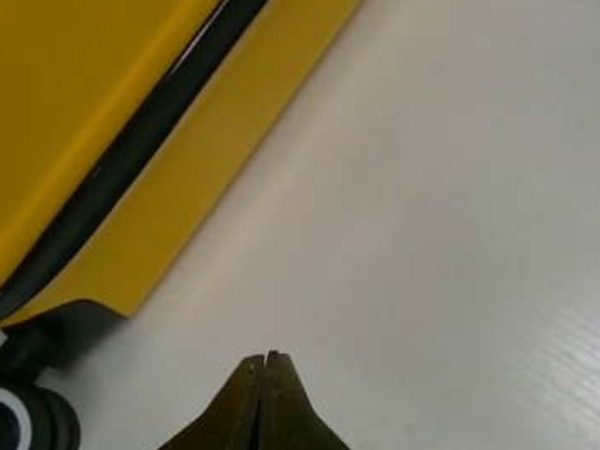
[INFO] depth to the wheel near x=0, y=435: 30.4 cm
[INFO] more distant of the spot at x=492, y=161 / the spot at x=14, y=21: the spot at x=492, y=161
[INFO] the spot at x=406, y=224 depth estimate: 34.5 cm
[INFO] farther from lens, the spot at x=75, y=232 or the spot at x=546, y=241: the spot at x=546, y=241
